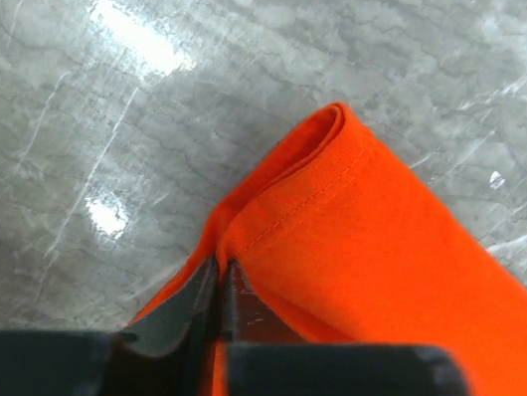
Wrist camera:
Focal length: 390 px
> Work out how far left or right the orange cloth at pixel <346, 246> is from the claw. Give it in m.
0.049 metres right
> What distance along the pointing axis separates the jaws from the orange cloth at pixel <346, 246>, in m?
0.010 metres
